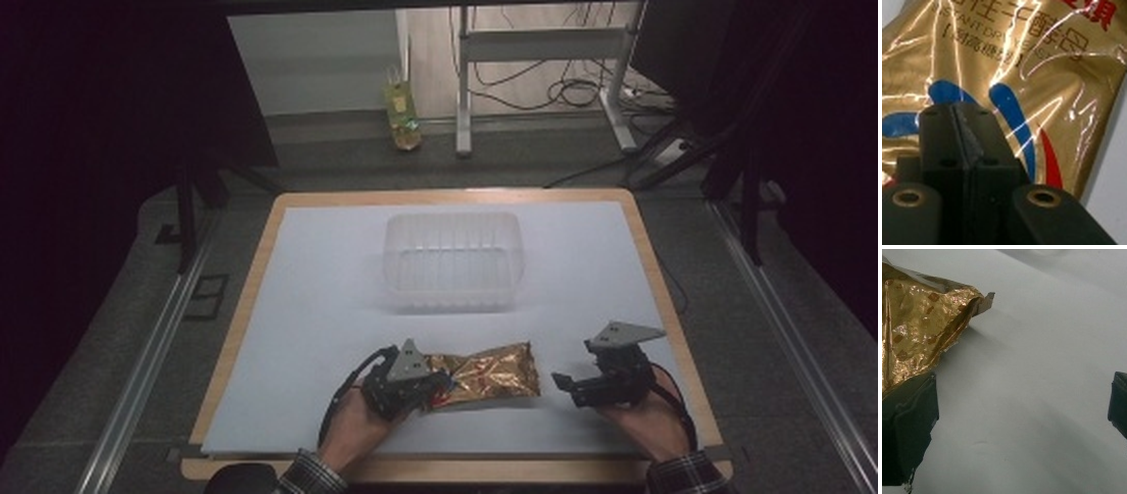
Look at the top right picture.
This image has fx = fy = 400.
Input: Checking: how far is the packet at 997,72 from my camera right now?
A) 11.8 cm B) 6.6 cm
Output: A) 11.8 cm
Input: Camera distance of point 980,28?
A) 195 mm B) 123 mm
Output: B) 123 mm
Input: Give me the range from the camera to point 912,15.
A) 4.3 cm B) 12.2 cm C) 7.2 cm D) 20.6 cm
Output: B) 12.2 cm
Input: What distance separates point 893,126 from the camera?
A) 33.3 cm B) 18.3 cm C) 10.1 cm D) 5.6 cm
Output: C) 10.1 cm
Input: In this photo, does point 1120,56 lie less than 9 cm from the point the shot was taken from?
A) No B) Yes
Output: A) No
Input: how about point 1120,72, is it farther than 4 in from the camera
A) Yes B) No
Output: A) Yes
